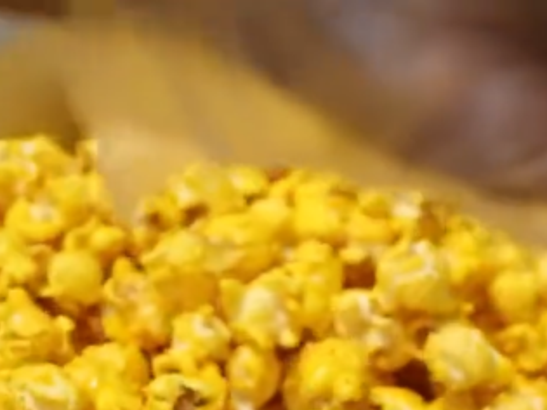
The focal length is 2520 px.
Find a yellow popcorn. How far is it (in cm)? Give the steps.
Position in the image: (464, 360)
Endpoints: (424, 344), (511, 377)
Span in pixels = √((511 − 424)² + (377 − 344)²) = 93 px
Actual span ≈ 3.3 cm
Distance from the camera = focal length × actual span / span in pixels = 2520 × 3.3 / 93 = 89.4 cm
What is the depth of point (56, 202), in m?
0.938
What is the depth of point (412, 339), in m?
0.906
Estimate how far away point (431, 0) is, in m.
0.645
